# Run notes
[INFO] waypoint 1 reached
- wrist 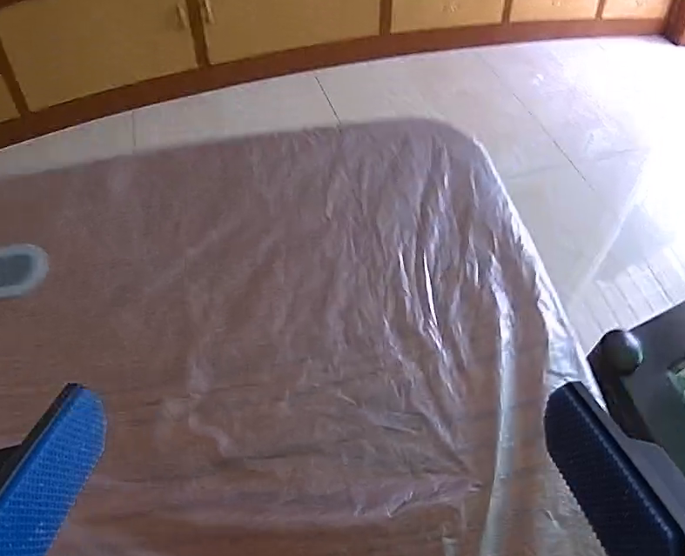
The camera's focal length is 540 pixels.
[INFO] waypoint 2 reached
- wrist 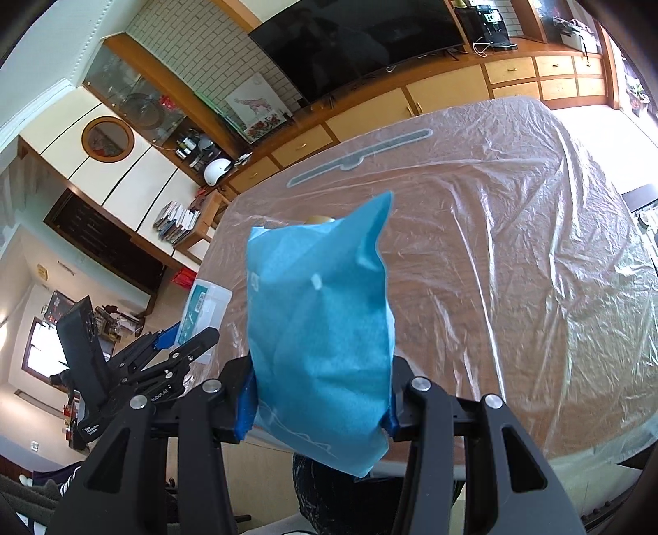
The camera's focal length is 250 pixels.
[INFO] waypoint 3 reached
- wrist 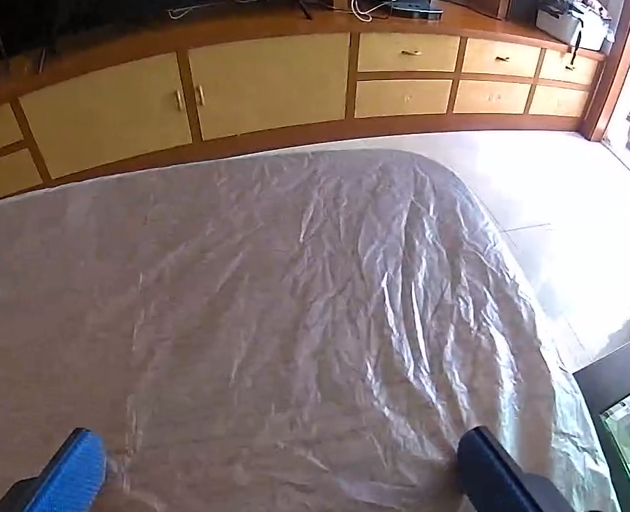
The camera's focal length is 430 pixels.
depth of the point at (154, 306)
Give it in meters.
0.139 meters

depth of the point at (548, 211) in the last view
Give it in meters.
1.449 meters

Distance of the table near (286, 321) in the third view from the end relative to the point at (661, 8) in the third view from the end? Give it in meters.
2.376 meters

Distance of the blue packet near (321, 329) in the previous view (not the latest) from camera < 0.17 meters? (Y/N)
Y

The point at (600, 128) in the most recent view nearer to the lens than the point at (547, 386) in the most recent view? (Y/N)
N

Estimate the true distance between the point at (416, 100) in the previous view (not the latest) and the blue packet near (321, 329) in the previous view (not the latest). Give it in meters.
1.685 meters

